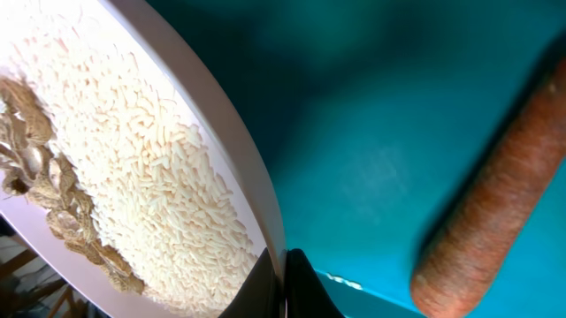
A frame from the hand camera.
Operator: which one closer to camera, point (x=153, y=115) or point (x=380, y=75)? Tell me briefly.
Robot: Point (x=153, y=115), it seems.
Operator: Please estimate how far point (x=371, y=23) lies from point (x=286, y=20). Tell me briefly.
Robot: approx 1.3 inches
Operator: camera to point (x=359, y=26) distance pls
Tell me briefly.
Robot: 4.2 inches or so.
